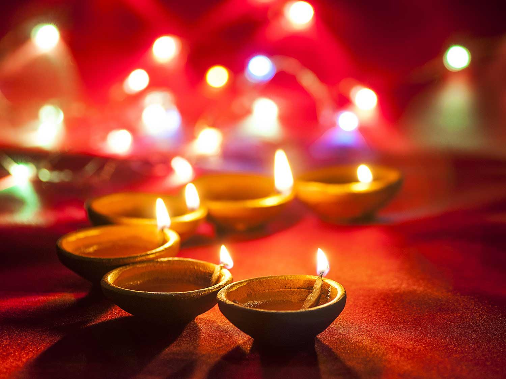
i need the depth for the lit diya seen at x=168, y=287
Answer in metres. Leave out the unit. 0.453
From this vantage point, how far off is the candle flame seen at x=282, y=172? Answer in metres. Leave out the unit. 0.597
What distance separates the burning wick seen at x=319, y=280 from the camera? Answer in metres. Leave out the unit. 0.425
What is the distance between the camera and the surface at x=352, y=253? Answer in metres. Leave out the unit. 0.541
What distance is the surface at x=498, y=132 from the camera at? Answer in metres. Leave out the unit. 0.797
